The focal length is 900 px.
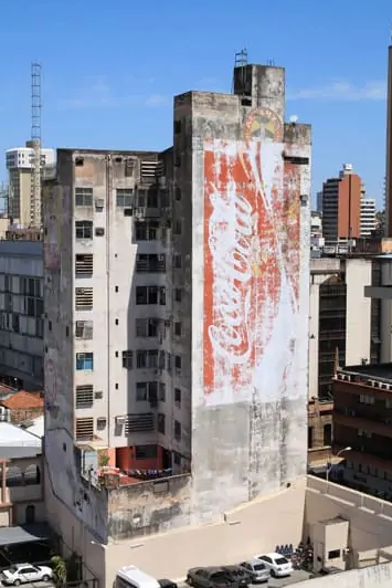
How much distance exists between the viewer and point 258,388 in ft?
169

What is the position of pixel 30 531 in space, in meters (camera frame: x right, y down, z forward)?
(-9.70, 13.88, 52.94)

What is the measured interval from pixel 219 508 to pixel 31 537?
11019 millimetres

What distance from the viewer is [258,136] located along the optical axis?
166 ft

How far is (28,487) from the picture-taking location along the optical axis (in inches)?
2173

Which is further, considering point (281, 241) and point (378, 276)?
point (378, 276)

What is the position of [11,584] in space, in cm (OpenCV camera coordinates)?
(-967, 1520, 4738)

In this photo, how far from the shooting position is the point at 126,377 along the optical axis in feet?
173

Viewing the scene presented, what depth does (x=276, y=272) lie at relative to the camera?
2049 inches

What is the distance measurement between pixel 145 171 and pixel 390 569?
83.4 ft

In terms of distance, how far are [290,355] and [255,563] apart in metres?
12.0

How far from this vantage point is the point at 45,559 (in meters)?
51.9

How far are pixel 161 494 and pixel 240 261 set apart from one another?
44.0 feet

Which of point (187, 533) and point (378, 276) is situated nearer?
point (187, 533)

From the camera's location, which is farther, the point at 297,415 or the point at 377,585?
the point at 297,415

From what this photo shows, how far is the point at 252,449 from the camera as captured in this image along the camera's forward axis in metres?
51.4

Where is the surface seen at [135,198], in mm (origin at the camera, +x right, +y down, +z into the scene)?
(-3493, -5495, 51904)

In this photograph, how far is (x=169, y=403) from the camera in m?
52.3

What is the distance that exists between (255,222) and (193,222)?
13.2 ft

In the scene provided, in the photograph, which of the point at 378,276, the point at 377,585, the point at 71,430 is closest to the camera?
the point at 377,585

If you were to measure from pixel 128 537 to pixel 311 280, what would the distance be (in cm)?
3479

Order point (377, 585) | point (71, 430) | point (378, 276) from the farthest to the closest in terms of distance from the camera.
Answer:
point (378, 276), point (71, 430), point (377, 585)

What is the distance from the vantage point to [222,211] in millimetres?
49579
